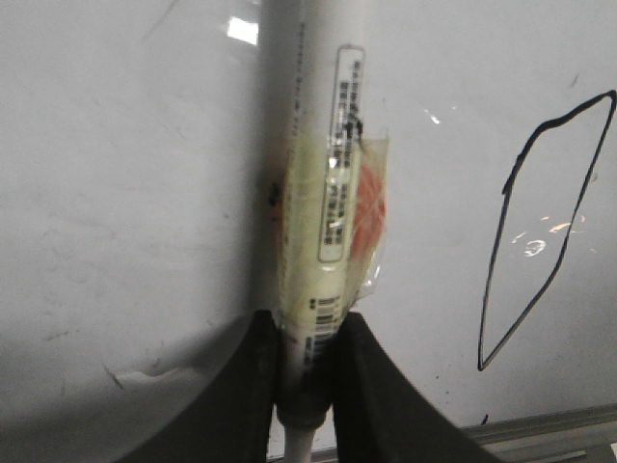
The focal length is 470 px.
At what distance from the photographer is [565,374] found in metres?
0.199

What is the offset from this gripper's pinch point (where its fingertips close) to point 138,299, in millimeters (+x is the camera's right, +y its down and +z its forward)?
(-42, -11, 4)

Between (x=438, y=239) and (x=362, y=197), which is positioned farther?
(x=438, y=239)

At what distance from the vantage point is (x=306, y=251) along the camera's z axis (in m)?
0.102

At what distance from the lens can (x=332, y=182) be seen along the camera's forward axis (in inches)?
3.85

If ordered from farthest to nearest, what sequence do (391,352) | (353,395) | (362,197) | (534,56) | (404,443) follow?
(391,352) > (534,56) > (362,197) > (353,395) > (404,443)

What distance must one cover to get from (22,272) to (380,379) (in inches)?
3.24

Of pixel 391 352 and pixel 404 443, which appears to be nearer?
pixel 404 443

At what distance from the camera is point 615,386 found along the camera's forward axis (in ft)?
0.711

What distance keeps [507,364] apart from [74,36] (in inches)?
6.93

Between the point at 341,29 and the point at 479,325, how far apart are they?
121 mm

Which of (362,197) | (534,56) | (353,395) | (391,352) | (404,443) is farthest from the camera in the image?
(391,352)

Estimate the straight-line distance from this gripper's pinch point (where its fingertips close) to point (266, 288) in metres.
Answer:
0.023

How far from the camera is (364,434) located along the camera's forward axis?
75 mm

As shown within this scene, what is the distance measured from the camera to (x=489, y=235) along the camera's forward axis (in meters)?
0.155

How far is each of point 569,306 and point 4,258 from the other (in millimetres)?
186

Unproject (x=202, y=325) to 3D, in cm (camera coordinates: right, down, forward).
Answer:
(-2.9, 3.1, 12.9)

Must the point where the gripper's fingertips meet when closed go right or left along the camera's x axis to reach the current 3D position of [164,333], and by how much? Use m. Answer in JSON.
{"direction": "left", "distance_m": 0.038}

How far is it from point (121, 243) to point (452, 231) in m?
0.096

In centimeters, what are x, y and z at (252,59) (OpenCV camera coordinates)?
(-1.3, -3.5, 10.9)

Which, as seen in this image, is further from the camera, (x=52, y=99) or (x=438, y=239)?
(x=438, y=239)

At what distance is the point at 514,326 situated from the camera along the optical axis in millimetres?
176

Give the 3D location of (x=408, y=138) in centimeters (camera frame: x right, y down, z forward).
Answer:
(2.8, -2.0, 13.2)

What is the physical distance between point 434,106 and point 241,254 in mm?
66

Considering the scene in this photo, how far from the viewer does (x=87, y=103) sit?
101 mm

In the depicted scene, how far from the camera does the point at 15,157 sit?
0.100 m

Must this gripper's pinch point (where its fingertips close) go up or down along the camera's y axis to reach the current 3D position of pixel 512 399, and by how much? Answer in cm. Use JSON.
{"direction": "down", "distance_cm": 4.2}
